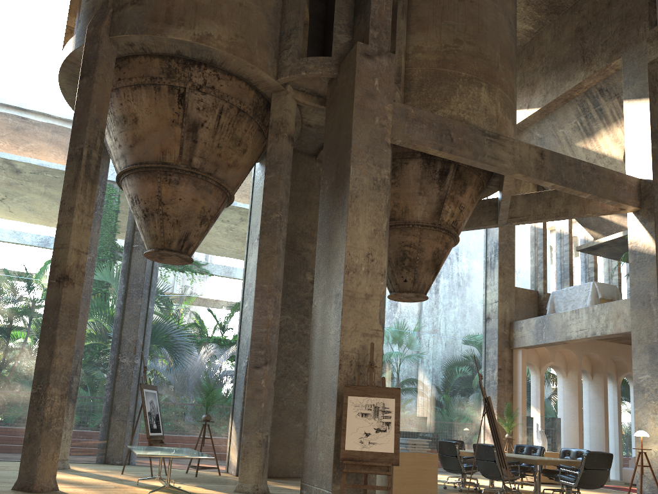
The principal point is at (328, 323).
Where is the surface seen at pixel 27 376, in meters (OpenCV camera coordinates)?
(-20.79, 3.67, 39.00)

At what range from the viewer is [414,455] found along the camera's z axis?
314 inches

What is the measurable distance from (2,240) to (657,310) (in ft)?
141

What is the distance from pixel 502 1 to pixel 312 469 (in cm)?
953

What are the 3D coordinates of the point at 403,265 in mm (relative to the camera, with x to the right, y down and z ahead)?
(1456, -1129, 10980)

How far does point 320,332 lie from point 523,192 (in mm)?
10635

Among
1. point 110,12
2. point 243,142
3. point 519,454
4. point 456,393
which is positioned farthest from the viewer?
point 456,393

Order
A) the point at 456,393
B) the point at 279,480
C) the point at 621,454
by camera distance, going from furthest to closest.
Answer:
the point at 456,393 > the point at 621,454 > the point at 279,480

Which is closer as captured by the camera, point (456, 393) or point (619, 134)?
point (619, 134)

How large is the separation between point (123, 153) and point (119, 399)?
4945 mm

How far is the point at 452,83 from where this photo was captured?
10036 millimetres

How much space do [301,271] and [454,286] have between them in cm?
4988

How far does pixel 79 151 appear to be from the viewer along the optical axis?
7758 mm

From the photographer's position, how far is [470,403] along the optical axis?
5756cm

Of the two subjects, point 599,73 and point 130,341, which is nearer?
point 130,341

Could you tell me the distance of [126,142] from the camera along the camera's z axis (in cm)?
898

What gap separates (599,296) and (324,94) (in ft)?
27.0

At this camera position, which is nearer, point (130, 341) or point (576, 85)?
point (130, 341)

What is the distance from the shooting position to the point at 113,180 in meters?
44.6

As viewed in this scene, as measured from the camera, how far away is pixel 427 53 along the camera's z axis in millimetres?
10109

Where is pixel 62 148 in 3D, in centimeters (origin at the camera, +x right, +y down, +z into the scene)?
(-2109, -1386, 4471)

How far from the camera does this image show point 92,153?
7.85 metres

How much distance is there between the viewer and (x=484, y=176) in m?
11.1
